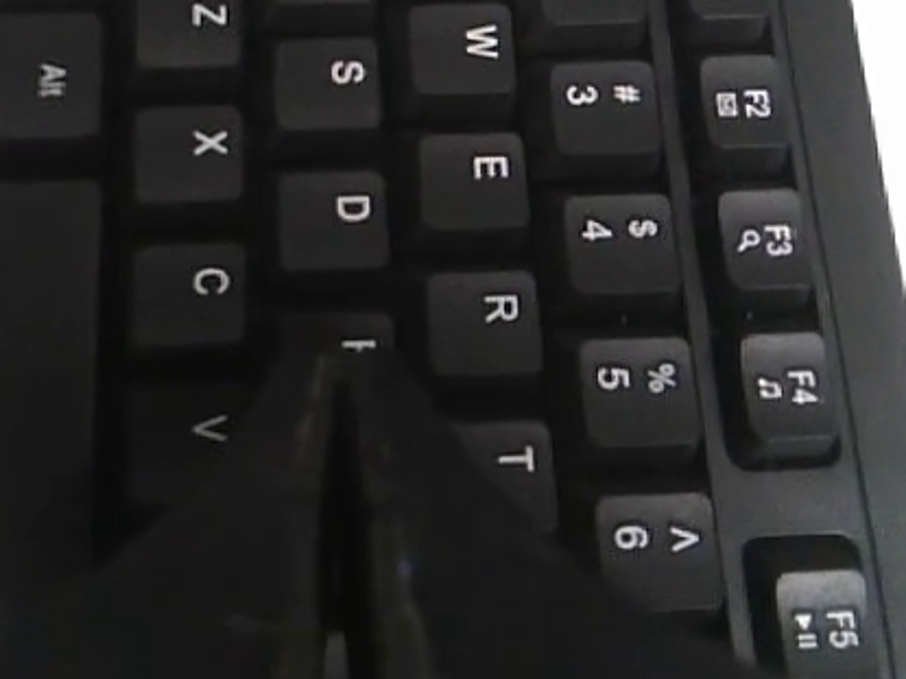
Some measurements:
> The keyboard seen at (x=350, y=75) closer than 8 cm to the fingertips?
yep
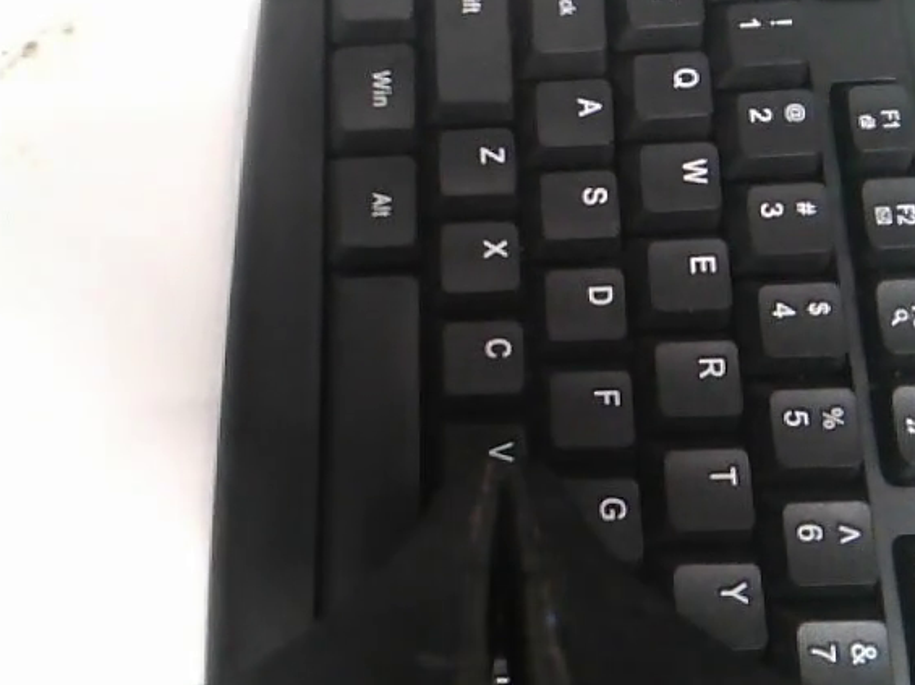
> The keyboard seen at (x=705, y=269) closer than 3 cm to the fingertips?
nope
